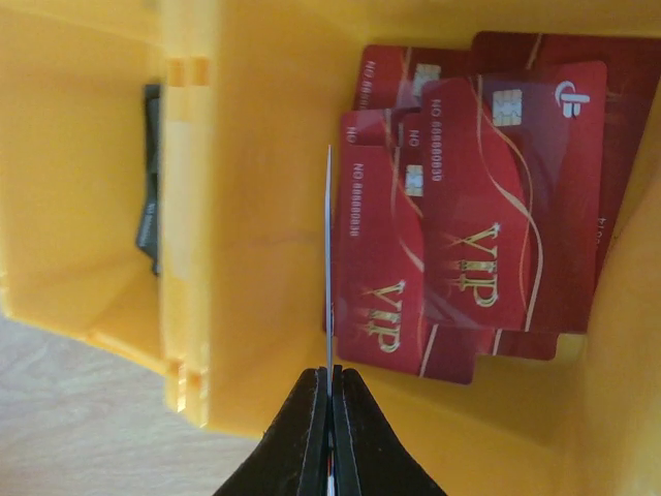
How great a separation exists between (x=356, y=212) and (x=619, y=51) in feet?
0.306

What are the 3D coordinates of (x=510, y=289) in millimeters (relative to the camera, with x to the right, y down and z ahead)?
(63, 15, 138)

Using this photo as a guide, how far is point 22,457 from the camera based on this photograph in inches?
16.07

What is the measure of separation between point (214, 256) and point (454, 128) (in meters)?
0.088

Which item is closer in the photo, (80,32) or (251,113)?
(251,113)

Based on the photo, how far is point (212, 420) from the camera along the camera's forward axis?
129 millimetres

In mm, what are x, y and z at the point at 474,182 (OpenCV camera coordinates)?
(49, -21, 136)

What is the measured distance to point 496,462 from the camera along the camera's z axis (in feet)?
0.517

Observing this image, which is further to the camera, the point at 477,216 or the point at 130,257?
the point at 130,257

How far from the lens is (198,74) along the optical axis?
10.2 cm

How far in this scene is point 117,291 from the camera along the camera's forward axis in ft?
0.734

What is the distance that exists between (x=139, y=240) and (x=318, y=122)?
0.445ft

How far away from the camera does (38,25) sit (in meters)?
0.165

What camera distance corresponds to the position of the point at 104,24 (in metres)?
0.184

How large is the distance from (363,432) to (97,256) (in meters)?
0.195

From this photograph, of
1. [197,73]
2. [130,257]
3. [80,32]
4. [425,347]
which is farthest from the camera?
[130,257]

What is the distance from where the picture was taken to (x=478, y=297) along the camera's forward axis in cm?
14.3
